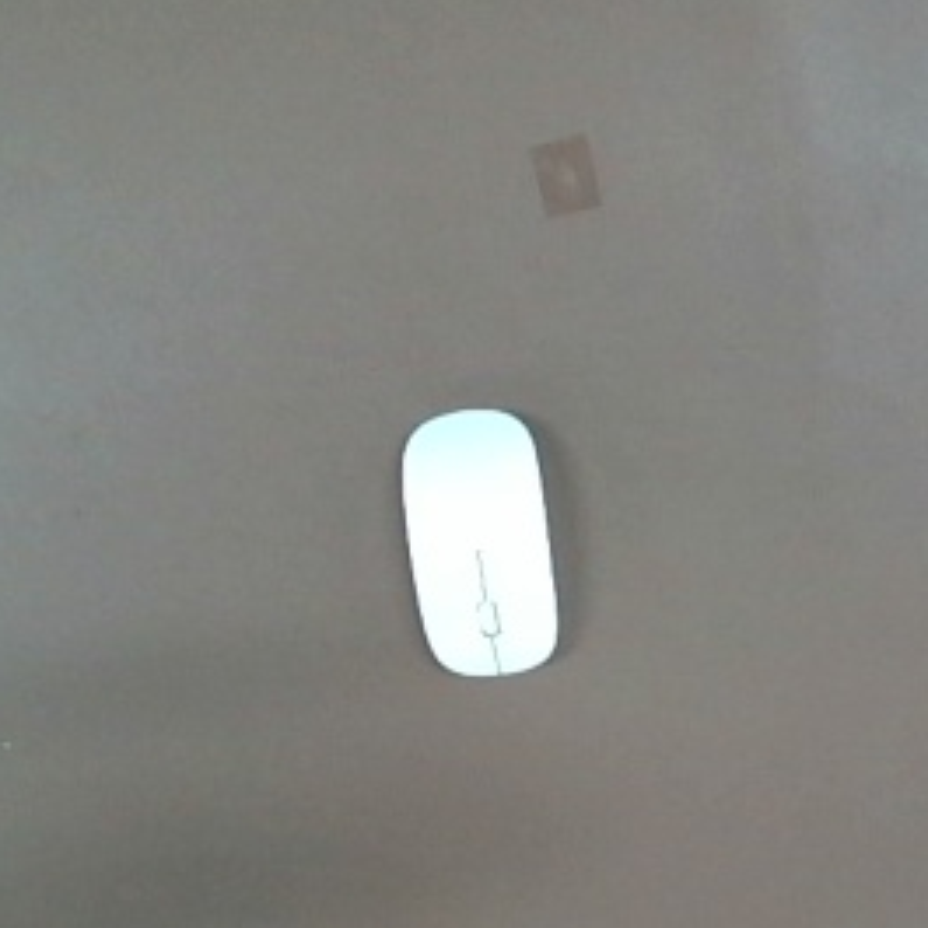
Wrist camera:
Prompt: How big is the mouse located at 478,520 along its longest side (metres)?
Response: Roughly 0.111 metres

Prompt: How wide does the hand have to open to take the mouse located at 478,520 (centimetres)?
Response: Roughly 5.7 centimetres

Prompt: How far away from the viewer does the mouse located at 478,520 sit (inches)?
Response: Roughly 22.1 inches

